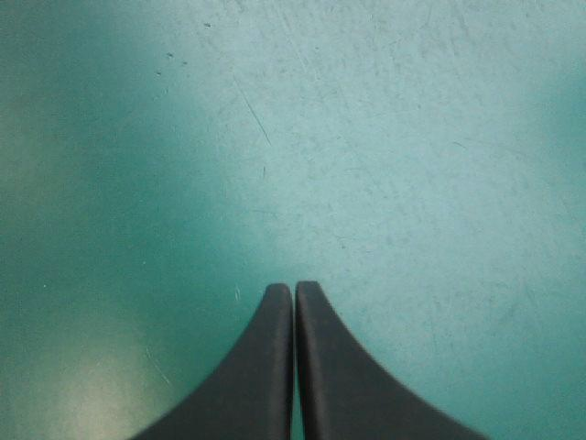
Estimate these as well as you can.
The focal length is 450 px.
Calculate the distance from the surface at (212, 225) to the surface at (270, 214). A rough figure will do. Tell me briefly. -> Roughly 0.03 metres.
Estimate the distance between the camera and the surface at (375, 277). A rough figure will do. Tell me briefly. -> Close to 0.23 metres.
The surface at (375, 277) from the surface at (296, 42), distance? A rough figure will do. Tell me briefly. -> It's about 0.14 metres.
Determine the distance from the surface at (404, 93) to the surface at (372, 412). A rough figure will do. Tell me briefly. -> Just about 0.22 metres.
